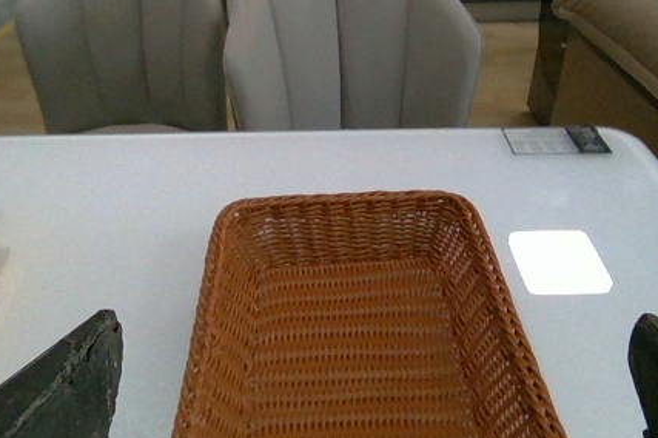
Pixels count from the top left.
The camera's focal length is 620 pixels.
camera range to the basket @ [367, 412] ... 46 centimeters
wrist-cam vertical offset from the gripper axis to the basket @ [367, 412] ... 31 centimeters down
